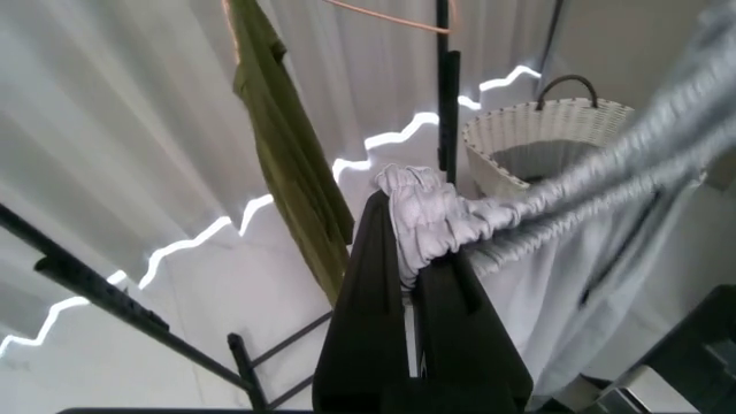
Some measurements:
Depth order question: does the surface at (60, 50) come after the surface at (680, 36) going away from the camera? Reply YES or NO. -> NO
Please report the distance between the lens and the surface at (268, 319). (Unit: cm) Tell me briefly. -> 122.1 cm, roughly.
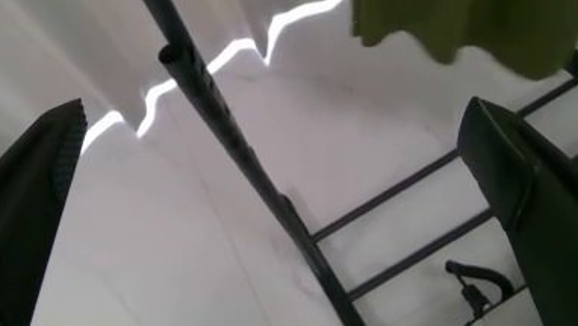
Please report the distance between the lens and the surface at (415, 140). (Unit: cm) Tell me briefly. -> 115.2 cm, roughly.
